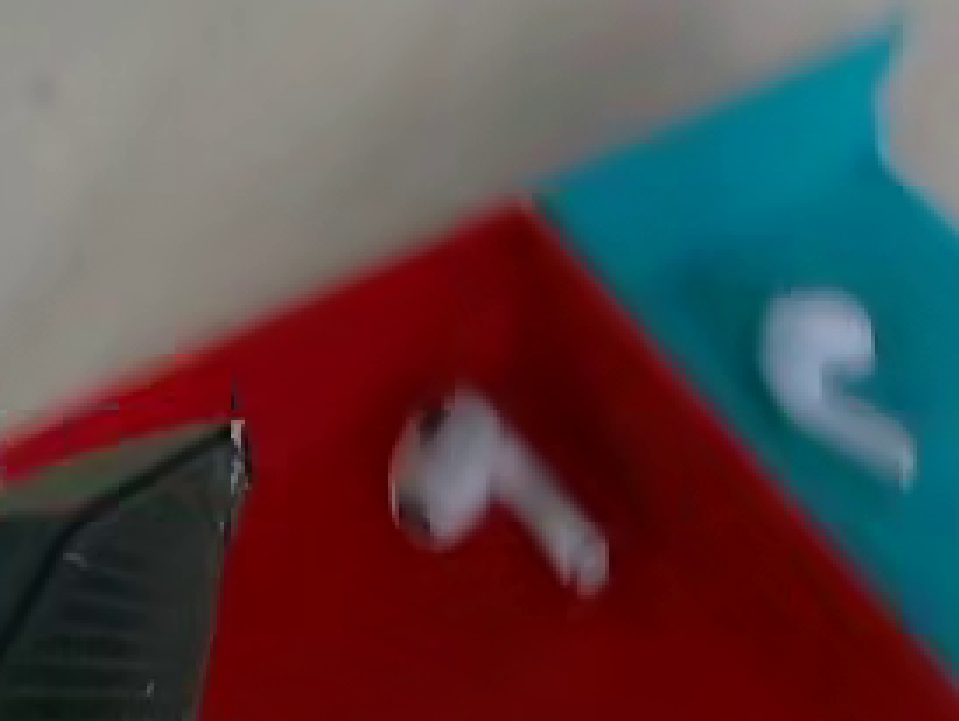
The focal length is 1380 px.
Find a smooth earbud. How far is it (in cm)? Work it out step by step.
Pixel: (813, 351)
Endpoints: (797, 292), (857, 461)
Span in the image = √((857 − 797)² + (461 − 292)²) = 179 px
Actual span ≈ 2.7 cm
Depth = focal length × actual span ÷ span in the image = 1380 × 2.7 ÷ 179 = 20.8 cm
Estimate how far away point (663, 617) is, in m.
0.187
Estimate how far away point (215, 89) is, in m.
0.248
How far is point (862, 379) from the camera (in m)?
0.215
